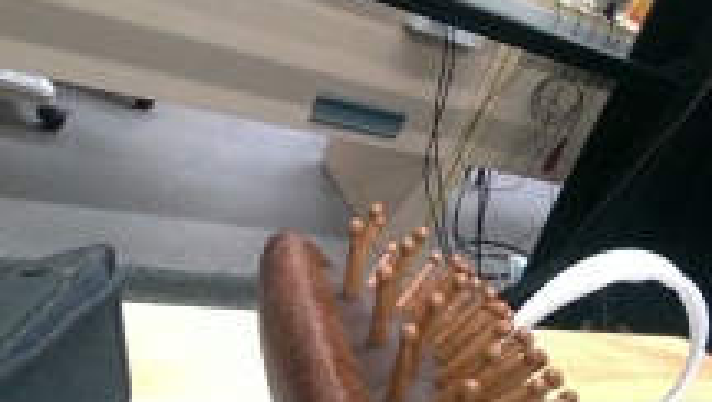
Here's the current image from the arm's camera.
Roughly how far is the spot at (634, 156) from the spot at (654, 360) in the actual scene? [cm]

92 cm

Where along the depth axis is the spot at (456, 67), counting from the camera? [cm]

150 cm

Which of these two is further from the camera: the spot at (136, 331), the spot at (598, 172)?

the spot at (598, 172)

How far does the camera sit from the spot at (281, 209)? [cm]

182 cm

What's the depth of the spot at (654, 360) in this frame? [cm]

52 cm

